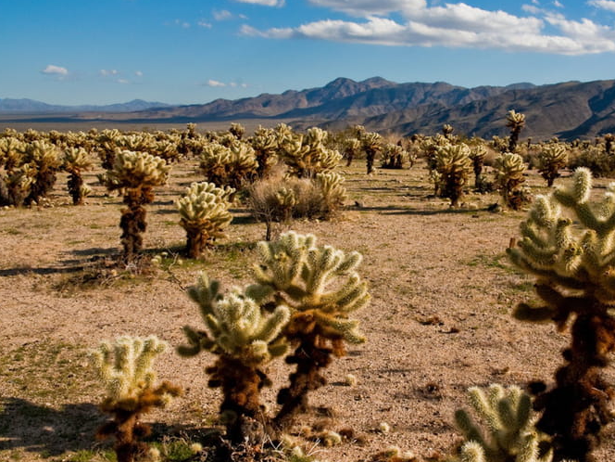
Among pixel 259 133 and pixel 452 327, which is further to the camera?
pixel 259 133

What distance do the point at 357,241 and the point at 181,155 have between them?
29991mm

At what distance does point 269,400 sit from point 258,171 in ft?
56.1

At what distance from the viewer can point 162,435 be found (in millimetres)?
6424

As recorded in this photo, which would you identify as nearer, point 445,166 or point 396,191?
point 445,166

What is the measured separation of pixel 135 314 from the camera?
1040cm

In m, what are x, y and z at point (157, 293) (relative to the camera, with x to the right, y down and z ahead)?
(-3.21, 1.35, 11.54)

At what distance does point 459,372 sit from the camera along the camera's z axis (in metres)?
7.71

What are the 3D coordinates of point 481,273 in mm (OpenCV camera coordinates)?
(4171, 1013, 12152)

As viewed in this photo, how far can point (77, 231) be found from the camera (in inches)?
663

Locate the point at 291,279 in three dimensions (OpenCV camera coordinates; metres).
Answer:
(-0.18, 0.55, 5.92)

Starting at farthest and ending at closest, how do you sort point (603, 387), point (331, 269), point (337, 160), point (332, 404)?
point (337, 160)
point (332, 404)
point (331, 269)
point (603, 387)

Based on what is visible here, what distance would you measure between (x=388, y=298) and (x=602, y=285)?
6452 mm

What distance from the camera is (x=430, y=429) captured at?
252 inches

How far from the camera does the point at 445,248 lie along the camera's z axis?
568 inches

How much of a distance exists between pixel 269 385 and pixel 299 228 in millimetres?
10986

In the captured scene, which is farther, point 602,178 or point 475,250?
point 602,178

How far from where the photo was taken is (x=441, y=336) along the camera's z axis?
29.5 ft

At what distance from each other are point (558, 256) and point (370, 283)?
7.04 m

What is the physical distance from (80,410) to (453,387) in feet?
16.5

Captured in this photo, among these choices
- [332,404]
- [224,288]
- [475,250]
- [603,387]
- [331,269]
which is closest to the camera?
[603,387]

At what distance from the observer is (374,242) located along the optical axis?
15.1 meters

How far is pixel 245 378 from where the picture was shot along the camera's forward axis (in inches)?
217
